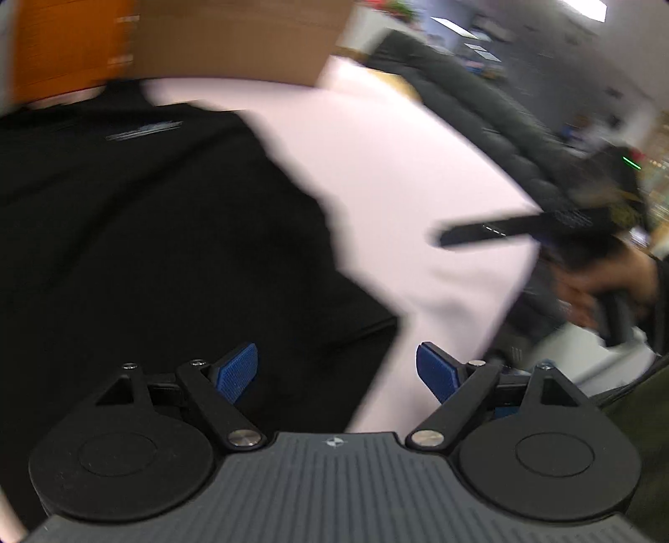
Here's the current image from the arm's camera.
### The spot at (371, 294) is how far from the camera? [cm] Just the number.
27.8

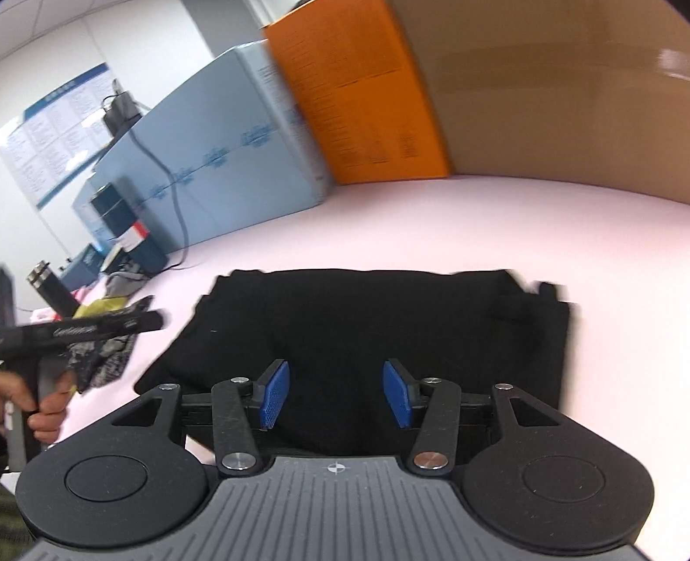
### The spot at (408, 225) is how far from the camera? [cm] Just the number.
37.0

